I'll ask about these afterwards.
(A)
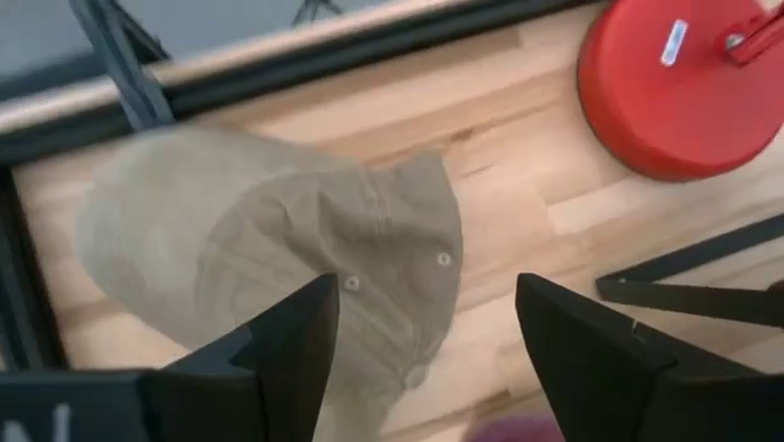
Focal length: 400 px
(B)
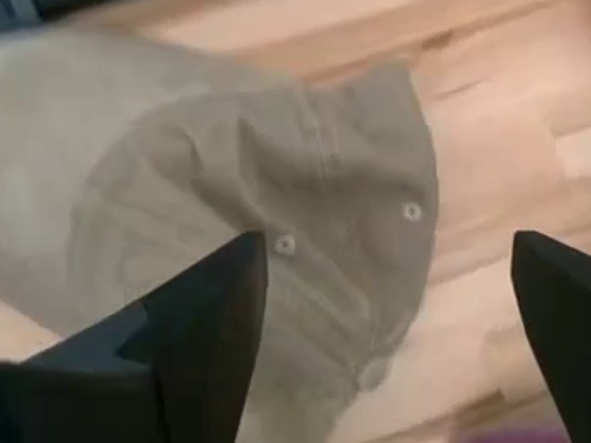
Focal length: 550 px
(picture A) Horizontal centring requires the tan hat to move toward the right.
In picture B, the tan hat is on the left.
